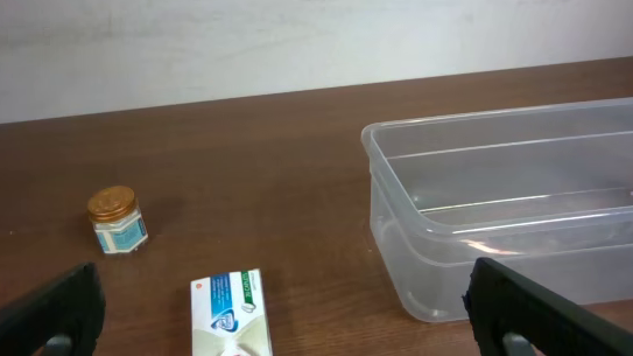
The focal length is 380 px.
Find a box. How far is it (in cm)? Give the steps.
Position in the image: (230, 315)
Edges: (193, 314), (265, 312)
Apparent span = sqrt((265 - 193)^2 + (314 - 312)^2) = 72 px
Physical span: about 4.9 cm
Distance = focal length * physical span / apparent span = 380 * 4.9 / 72 = 25.9 cm
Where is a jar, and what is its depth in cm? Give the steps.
Position in the image: (115, 216)
Edges: (107, 188), (126, 253)
Apparent span = sqrt((126 - 107)^2 + (253 - 188)^2) = 68 px
Physical span: about 6.0 cm
Distance = focal length * physical span / apparent span = 380 * 6.0 / 68 = 33.5 cm
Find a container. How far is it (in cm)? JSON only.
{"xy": [522, 187], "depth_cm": 34.7}
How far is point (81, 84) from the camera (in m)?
0.59
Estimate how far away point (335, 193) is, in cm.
39.6
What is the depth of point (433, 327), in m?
0.26
